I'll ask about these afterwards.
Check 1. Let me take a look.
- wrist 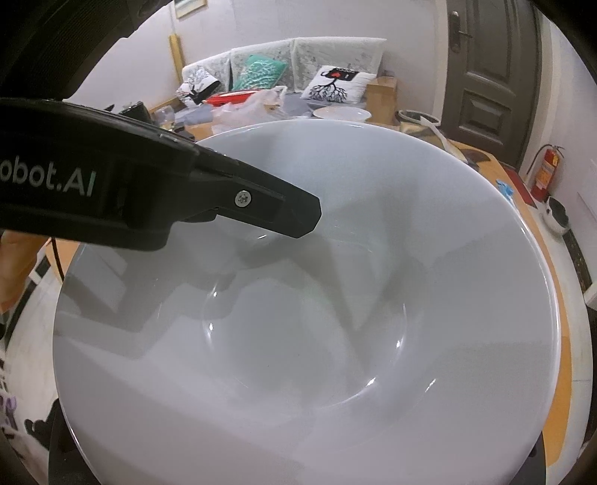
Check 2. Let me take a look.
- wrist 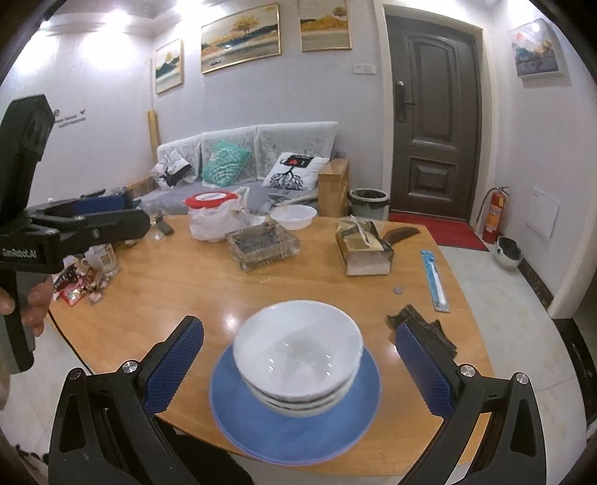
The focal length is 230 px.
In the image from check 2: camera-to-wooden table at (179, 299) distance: 17.2 inches.
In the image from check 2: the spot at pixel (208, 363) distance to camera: 12.0 inches.
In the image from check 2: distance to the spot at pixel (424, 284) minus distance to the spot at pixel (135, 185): -52.2 inches.
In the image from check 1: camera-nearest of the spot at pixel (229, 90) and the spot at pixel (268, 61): The spot at pixel (268, 61).
